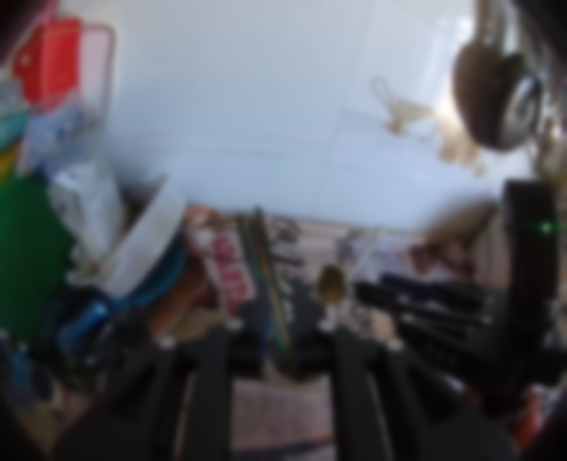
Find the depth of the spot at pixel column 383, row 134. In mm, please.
295 millimeters

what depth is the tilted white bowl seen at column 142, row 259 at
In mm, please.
191 millimeters

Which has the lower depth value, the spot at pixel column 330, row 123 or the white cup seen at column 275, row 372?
the white cup seen at column 275, row 372

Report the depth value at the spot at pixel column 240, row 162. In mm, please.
320 millimeters

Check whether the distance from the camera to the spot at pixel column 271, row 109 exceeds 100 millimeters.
yes

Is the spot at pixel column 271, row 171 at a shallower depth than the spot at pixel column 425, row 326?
no

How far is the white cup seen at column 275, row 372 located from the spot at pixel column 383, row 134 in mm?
352 millimeters

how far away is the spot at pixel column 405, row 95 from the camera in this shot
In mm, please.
246 millimeters

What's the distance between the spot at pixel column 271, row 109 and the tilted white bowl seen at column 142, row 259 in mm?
245 millimeters

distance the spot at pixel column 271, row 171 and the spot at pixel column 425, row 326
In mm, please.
300 millimeters

